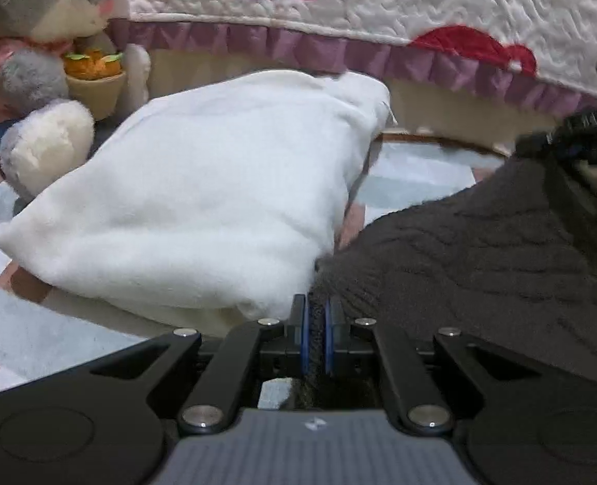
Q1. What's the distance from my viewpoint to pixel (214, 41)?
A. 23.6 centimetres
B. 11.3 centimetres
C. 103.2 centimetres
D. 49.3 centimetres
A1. D. 49.3 centimetres

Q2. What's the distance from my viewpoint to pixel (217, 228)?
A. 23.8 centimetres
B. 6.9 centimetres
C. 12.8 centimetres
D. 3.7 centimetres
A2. A. 23.8 centimetres

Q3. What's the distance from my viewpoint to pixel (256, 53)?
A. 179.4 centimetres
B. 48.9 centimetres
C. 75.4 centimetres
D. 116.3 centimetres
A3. B. 48.9 centimetres

